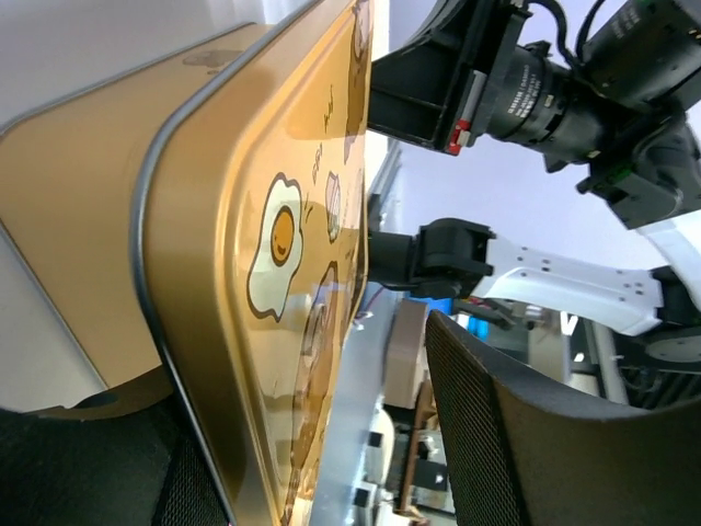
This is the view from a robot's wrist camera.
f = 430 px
Which object, pixel x=185, y=33 or pixel x=598, y=80, has more distance to the camera? Answer in JSON.
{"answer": "pixel x=598, y=80"}
does pixel x=601, y=236 sit closer to the lens than pixel x=59, y=340 does
Answer in JSON.
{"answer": false}
Is pixel x=470, y=91 located more distant from the camera compared to pixel x=466, y=504? Answer in JSON.
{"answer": true}
Not the pixel distance, the real one: how far is pixel x=466, y=504 from pixel x=98, y=322? Measure in inches. Roughly is fine. Answer in JSON.
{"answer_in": 5}
What's the depth of pixel x=98, y=322 in this frame? Measure in inches. Roughly is fine. Answer in JSON.
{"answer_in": 5}
